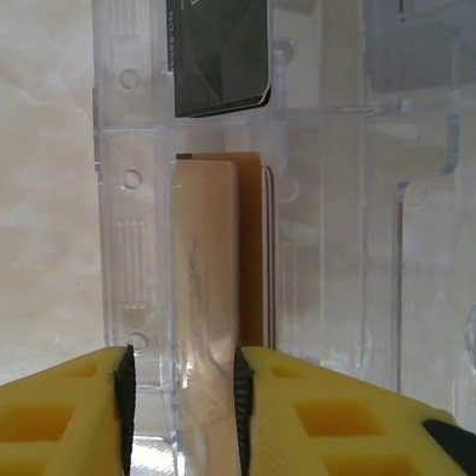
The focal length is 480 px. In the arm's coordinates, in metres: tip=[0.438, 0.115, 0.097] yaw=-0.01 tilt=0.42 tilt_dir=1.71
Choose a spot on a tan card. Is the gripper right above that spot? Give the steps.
Tan card: pixel (207, 245)
Spot straight below the gripper: (189, 339)
Gap right in the image ≈ 0.005 m
Gap up in the image ≈ 0.022 m
Image right, in the arm's axes = (cos(yaw), sin(yaw)) = (cos(-0.01), sin(-0.01)) = (1.000, -0.010)
Image up, in the arm's axes = (-sin(yaw), cos(yaw)) = (0.010, 1.000)
Move = gap right × image right + gap up × image up = 0.005 × (1.000, -0.010) + 0.022 × (0.010, 1.000) = (0.005, 0.022) m
New position = tip + move = (0.438, 0.115) + (0.005, 0.022) = (0.443, 0.137) m
Distance to move = √(0.005² + 0.022²) = 0.023 m
Lined up (within 0.02 m)? 0.023 ≥ 0.02, so no
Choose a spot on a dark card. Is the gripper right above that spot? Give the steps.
Dark card: pixel (219, 3)
Spot straight below the gripper: (189, 339)
Gap right in the image ≈ 0.007 m
Gap up in the image ≈ 0.077 m
Image right, in the arm's axes = (cos(yaw), sin(yaw)) = (cos(-0.01), sin(-0.01)) = (1.000, -0.010)
Image up, in the arm's axes = (-sin(yaw), cos(yaw)) = (0.010, 1.000)
Move = gap right × image right + gap up × image up = 0.007 × (1.000, -0.010) + 0.077 × (0.010, 1.000) = (0.008, 0.077) m
New position = tip + move = (0.438, 0.115) + (0.008, 0.077) = (0.446, 0.192) m
Distance to move = √(0.008² + 0.077²) = 0.077 m
Lined up (within 0.02 m)? 0.077 ≥ 0.02, so no
